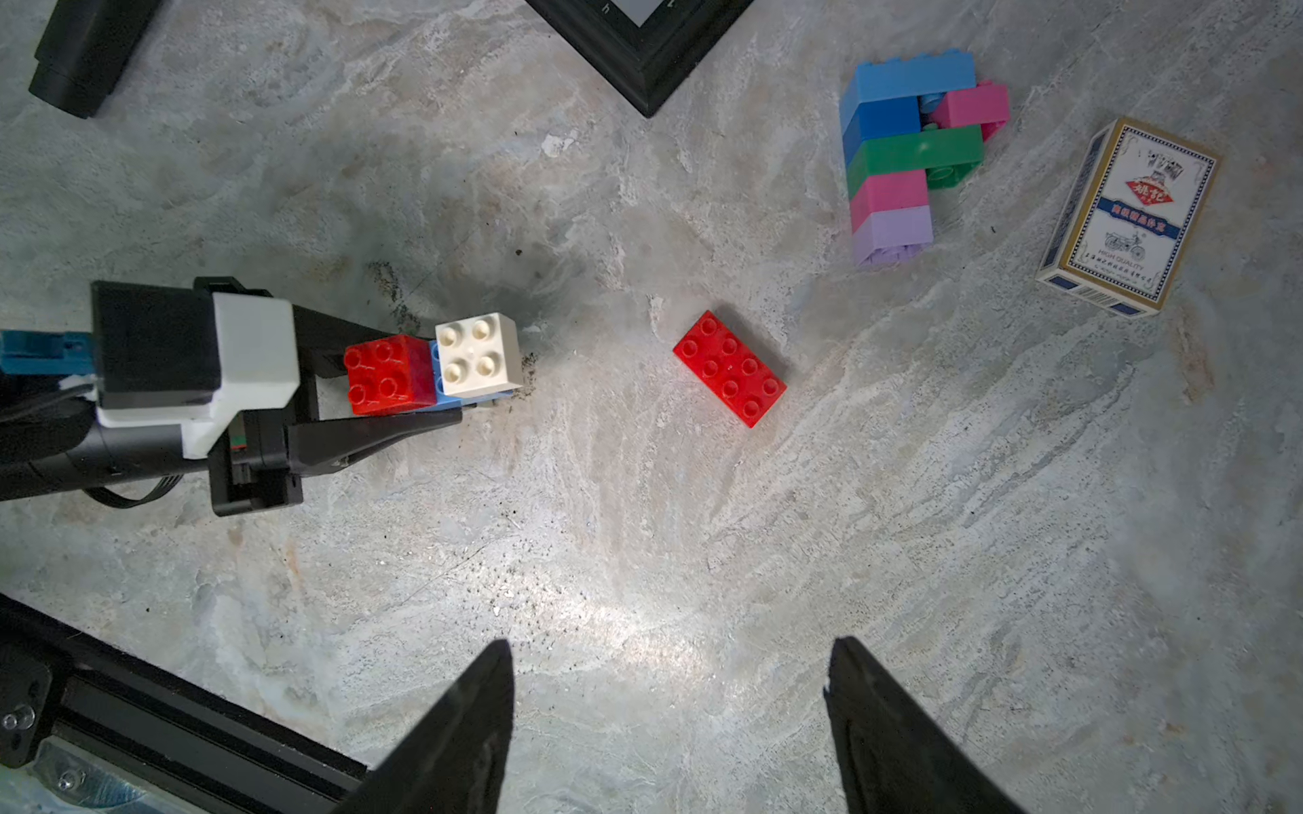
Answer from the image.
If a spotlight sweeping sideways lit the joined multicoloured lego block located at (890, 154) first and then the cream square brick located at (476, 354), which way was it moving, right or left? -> left
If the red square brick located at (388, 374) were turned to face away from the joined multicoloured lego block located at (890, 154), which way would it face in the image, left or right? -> left
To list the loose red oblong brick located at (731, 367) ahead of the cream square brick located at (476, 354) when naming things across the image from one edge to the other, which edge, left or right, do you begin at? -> right
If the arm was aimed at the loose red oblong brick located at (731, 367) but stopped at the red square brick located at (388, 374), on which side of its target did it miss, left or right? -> left
